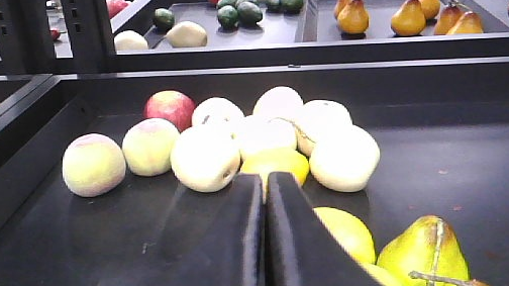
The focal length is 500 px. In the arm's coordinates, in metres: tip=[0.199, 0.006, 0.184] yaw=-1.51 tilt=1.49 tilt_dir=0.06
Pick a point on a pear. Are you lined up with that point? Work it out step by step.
Pear: at (424, 257)
Going straight down, the gripper lands: below the picture
Offset right in the picture ≈ 0.130 m
Offset up in the picture ≈ 0.206 m
Picture right, in the arm's axes = (cos(yaw), sin(yaw)) = (cos(-1.51), sin(-1.51)) = (0.061, -0.998)
Picture up, in the arm's axes = (-sin(yaw), cos(yaw)) = (0.998, 0.061)
Move = offset right × picture right + offset up × picture up = 0.130 × (0.061, -0.998) + 0.206 × (0.998, 0.061) = (0.214, -0.117) m
Target = tip + move = (0.199, 0.006) + (0.214, -0.117) = (0.413, -0.111) m
Length of the move = √(0.214² + (-0.117)²) = 0.244 m
Lined up (within 0.02 m)? 0.244 ≥ 0.02, so no
